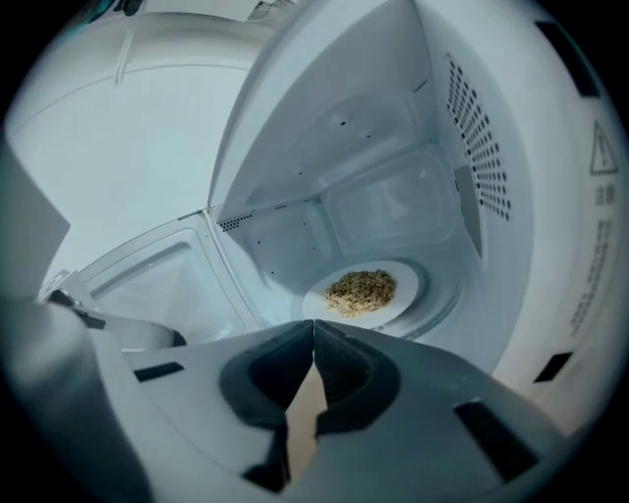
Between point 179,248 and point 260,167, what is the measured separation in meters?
0.183

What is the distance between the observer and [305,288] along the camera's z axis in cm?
28.3

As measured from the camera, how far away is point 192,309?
0.608ft

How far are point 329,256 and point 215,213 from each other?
259 mm

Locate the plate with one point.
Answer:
(412,288)

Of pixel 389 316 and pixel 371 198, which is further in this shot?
pixel 371 198

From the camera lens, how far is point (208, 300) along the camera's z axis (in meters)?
0.200

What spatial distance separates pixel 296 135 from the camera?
0.271ft

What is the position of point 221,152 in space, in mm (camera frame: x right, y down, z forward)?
(-78, -82, 99)

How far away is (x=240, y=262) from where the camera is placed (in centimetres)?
22.2

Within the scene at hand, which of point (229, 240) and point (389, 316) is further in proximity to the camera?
point (229, 240)

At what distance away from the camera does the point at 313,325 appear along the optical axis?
0.097 m

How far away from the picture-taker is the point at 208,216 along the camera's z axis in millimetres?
200

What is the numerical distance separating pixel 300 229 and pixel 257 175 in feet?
0.666

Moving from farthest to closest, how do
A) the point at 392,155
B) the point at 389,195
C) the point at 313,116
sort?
1. the point at 389,195
2. the point at 392,155
3. the point at 313,116

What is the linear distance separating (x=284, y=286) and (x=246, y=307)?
0.078 m

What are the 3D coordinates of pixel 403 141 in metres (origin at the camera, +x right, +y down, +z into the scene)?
(0.130, -0.160, 0.170)

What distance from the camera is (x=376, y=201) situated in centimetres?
27.5
